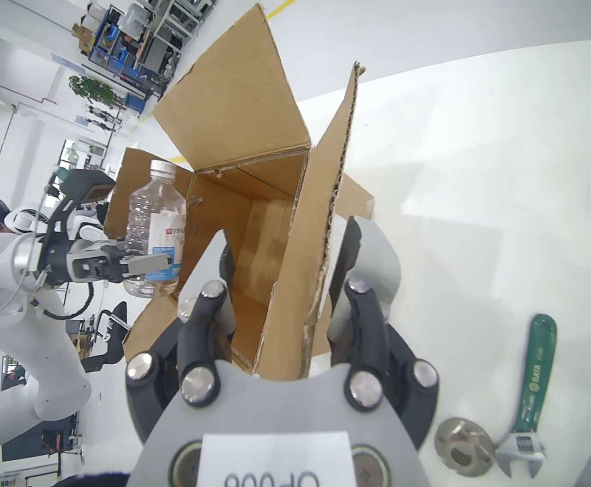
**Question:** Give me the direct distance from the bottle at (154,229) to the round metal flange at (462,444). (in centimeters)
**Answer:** approx. 42.4 cm

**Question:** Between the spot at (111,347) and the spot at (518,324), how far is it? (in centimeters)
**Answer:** approx. 213.4 cm

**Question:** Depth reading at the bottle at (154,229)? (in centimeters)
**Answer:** approx. 28.7 cm

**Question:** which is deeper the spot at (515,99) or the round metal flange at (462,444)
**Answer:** the spot at (515,99)

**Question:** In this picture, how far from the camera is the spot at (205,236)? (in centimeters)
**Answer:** approx. 43.2 cm

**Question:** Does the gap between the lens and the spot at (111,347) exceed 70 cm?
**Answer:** yes

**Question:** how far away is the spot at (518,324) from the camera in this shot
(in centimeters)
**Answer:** approx. 19.8 cm

